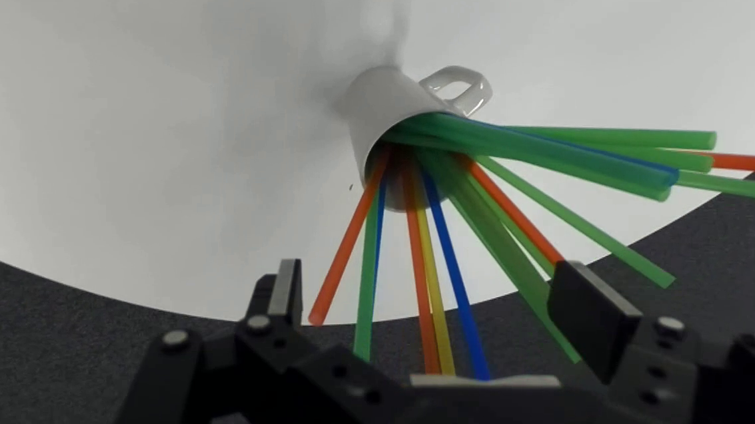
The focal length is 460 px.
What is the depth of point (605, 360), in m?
0.131
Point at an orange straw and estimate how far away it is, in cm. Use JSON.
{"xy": [478, 172], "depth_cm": 32.4}
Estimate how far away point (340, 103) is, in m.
0.398
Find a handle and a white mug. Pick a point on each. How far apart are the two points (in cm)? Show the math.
Handle: pixel (472, 99), depth ≈ 32.2 cm
White mug: pixel (386, 98), depth ≈ 32.4 cm
Gap across the image ≈ 6.0 cm
Depth gap = 32.4 − 32.2 = 0.2 cm
Total distance = √(gap across the image² + depth gap²) = √(6.0² + 0.2²) = 6.0 cm
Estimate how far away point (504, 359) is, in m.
2.295
